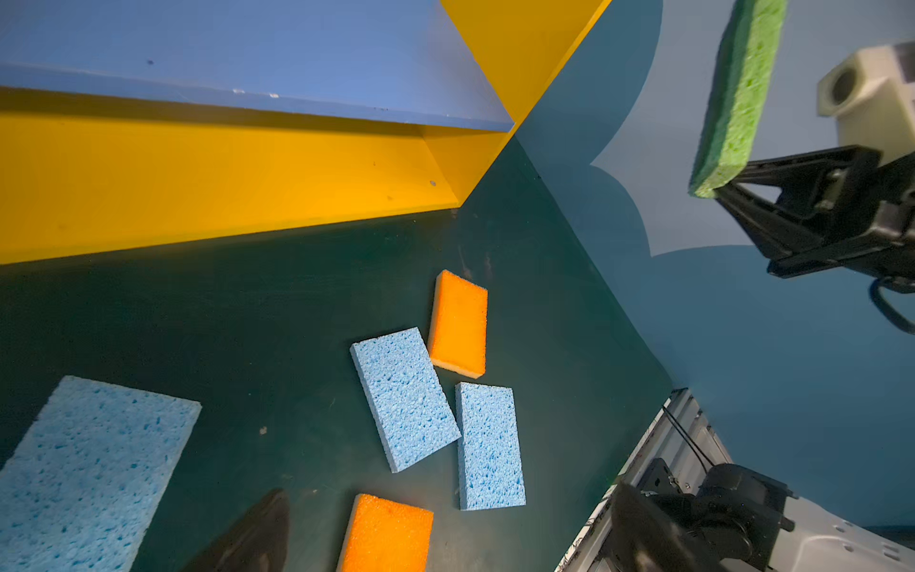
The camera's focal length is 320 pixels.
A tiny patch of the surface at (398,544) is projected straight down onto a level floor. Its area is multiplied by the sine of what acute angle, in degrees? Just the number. 88
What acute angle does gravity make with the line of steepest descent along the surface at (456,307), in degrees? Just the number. 88
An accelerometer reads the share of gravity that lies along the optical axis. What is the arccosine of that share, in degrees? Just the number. 44
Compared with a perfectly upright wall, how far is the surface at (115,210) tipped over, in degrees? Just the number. 88
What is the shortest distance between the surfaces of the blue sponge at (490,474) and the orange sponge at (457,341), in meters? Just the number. 0.010
